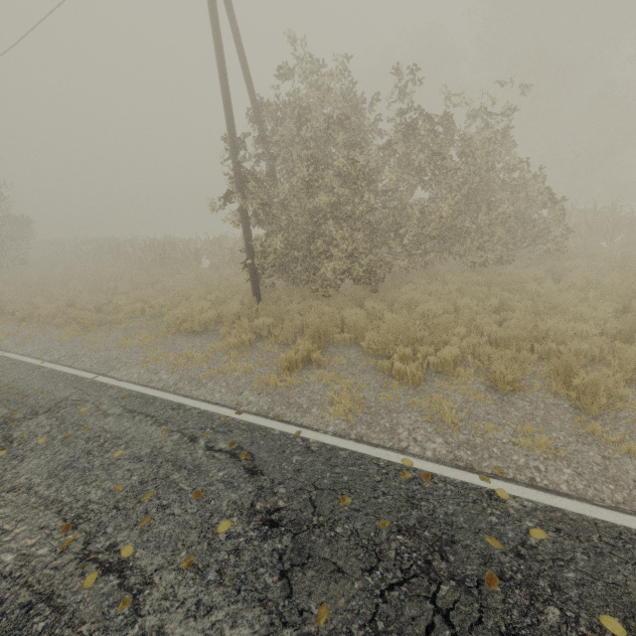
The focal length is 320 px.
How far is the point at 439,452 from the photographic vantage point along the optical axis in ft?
14.4

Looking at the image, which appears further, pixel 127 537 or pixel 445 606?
pixel 127 537

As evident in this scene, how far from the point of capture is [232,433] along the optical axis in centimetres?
498

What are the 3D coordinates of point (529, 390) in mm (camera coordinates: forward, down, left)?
(5469, 1239, -3632)

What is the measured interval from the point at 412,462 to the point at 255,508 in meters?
2.03

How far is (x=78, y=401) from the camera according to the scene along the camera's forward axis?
6273mm

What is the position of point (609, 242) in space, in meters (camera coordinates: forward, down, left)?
(13.99, -3.30, -12.83)

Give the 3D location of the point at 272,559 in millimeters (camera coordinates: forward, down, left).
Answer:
(3145, 2393, 447)

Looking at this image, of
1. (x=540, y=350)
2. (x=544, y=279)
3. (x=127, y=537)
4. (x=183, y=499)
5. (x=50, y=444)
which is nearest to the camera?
(x=127, y=537)

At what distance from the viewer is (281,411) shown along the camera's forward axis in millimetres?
5582

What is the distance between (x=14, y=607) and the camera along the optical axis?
2.97 meters

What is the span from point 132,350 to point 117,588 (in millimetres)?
6820

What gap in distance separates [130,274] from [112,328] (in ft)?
27.2

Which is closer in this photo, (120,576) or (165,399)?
(120,576)

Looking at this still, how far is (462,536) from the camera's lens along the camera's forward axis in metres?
3.20

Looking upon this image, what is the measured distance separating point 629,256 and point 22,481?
15.8m

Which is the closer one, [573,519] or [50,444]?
[573,519]

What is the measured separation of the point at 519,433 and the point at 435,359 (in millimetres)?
1985

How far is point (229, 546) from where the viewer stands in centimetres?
331

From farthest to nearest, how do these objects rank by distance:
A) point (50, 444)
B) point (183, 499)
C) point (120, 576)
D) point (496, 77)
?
point (496, 77)
point (50, 444)
point (183, 499)
point (120, 576)

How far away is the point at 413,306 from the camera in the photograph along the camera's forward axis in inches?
370

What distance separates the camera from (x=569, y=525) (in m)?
3.22

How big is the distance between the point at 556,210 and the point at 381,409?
10.1 metres
